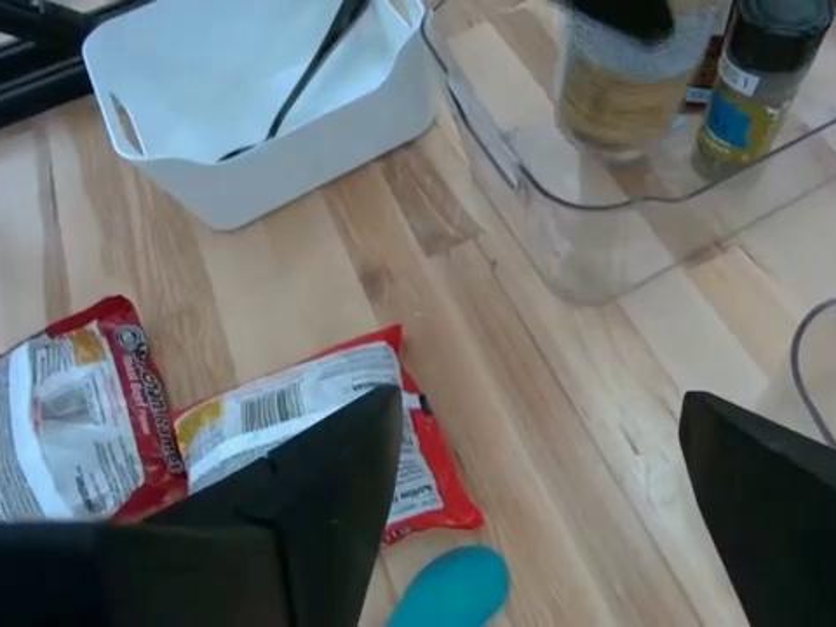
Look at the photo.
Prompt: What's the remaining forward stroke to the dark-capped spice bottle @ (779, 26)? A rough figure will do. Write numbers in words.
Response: Twenty centimetres.

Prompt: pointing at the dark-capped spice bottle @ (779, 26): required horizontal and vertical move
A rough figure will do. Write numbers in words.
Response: Twelve centimetres to the right / nine centimetres up.

